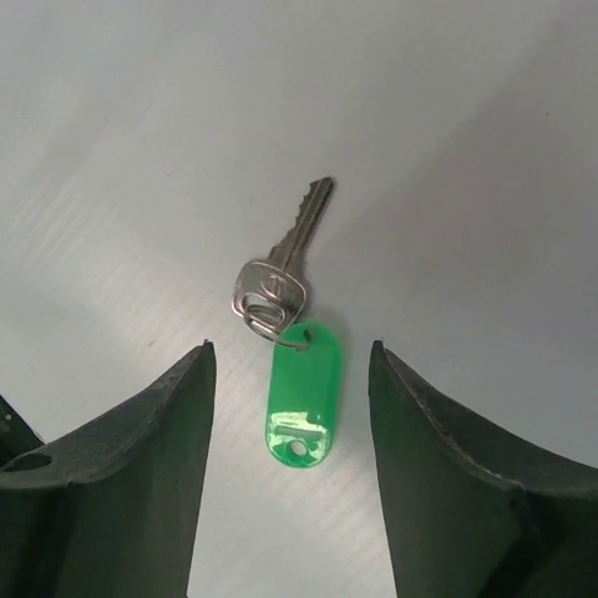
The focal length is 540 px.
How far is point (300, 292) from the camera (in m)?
0.173
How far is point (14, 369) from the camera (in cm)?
20.2
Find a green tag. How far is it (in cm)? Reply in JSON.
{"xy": [308, 364], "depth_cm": 16.8}
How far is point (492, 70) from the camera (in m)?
0.157
